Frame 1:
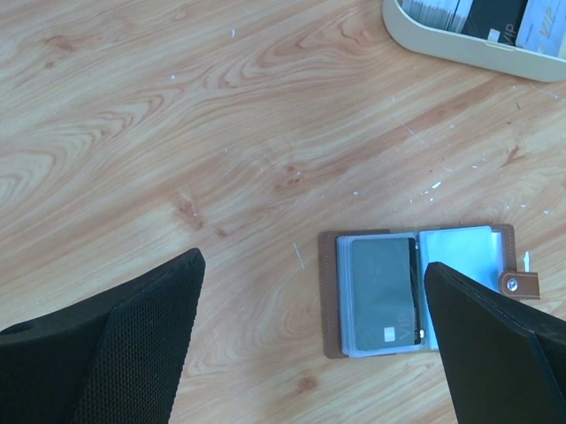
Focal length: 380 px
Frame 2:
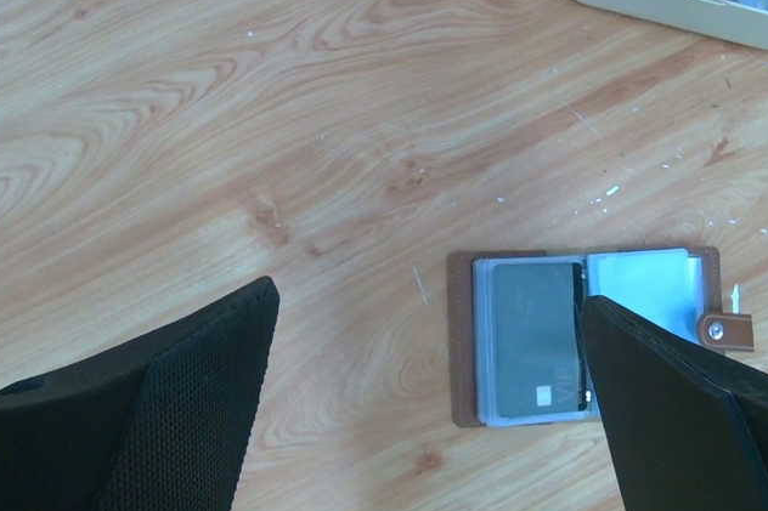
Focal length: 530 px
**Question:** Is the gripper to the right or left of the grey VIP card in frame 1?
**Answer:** Left

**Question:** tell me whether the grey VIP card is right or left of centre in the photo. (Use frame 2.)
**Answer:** Right

